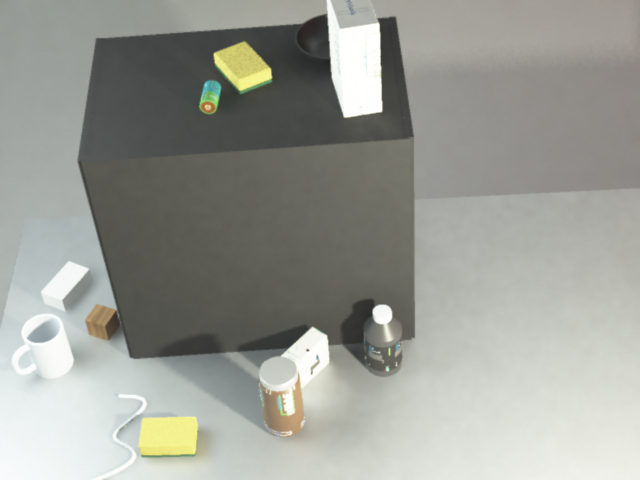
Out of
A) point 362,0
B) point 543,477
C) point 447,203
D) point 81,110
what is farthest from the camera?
point 81,110

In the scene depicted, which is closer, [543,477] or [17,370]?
[543,477]

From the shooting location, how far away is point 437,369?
2.06 m

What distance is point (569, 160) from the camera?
3.31 m

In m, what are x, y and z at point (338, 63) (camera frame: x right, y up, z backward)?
(0.027, 0.261, -1.792)

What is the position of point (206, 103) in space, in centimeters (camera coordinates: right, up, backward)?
(-17.3, 20.8, -184.2)

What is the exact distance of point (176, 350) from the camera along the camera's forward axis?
2.11m

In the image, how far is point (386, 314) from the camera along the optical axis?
6.504 feet

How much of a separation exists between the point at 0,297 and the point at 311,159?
151.7 cm

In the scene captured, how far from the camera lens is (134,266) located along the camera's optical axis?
76.93 inches

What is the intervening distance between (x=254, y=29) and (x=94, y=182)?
0.40m

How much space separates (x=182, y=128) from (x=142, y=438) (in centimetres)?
51.2

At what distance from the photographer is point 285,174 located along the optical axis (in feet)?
5.99

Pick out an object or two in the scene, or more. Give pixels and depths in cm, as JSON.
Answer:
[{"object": "battery", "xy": [210, 97], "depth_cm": 184.4}, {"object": "jar", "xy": [281, 396], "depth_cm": 189.9}]

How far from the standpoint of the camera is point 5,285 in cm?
309.9

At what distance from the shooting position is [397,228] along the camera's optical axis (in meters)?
1.92

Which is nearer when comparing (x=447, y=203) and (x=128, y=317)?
(x=128, y=317)

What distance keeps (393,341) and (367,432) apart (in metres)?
0.15
